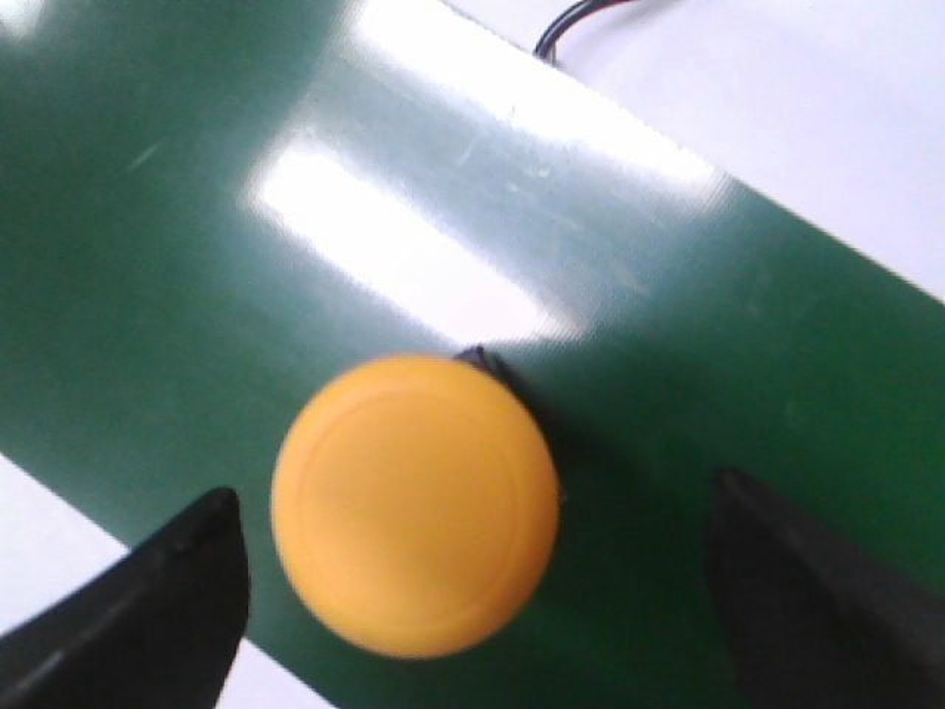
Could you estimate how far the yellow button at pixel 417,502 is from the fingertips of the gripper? 22 millimeters
